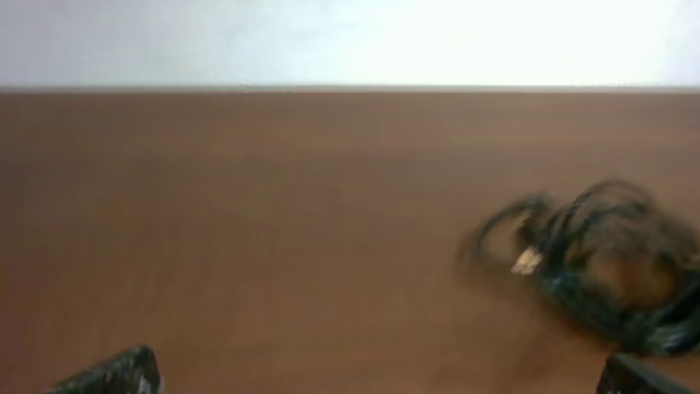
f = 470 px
How far would I have to move to get from point <266, 310> to point <0, 103> in a straight line in inches? 17.7
what is distance of point <0, 103> to the camera
(in inches) 22.2
Estimate the camera's range to point <273, 44>. (in inches) 23.0
Calculate the distance from point <26, 129> to point <166, 87>. (in inches) 6.1
Is point <639, 390> at a shallower depth than point <166, 87>? True or false? True
What's the range from the camera to point <26, 129> in inches? 20.7
Which of point <275, 239> or point <266, 310> is the shorter distance from the camera? point <266, 310>
